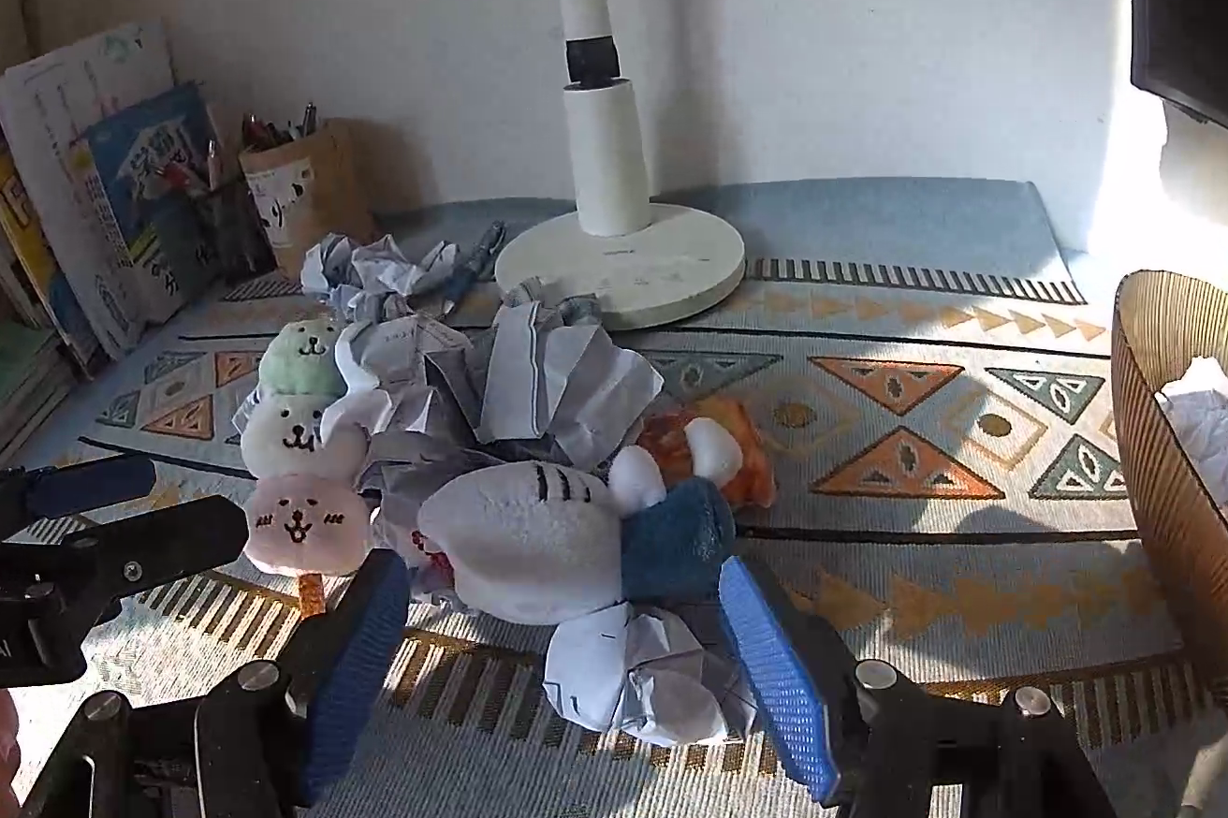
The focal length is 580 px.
### Width of the white plush at (529,533) please. [centimeters] Digits only.
4.2

### camera to the white plush at (529,533) distance pls
[centimeters] Digits only.
12.9

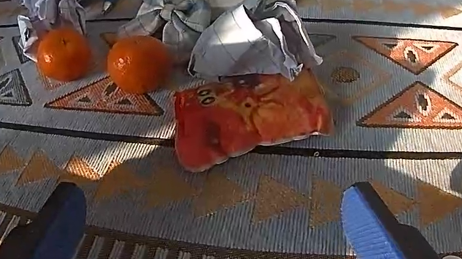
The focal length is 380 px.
### camera to the red snack packet at (229,117) distance pls
[centimeters] Digits only.
18.8

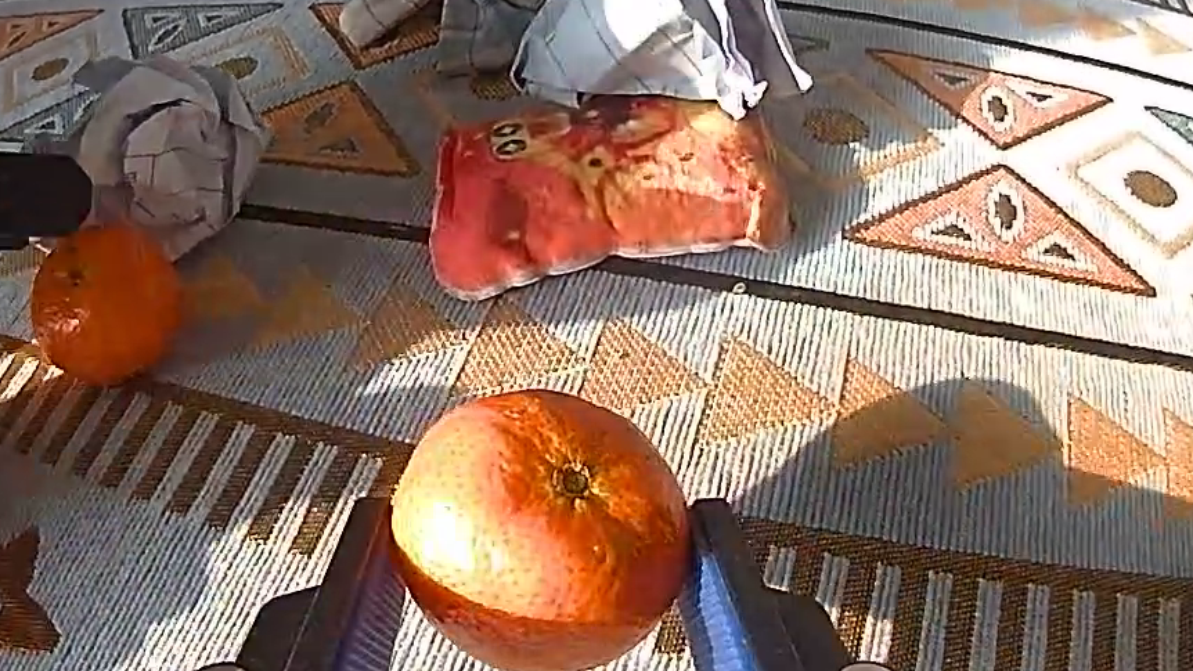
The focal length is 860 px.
### camera to the red snack packet at (540,194) distance pls
[centimeters] Digits only.
19.1

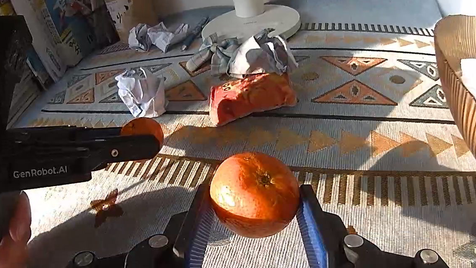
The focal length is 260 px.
### camera to the red snack packet at (233,100) distance pls
[centimeters] Digits only.
24.1

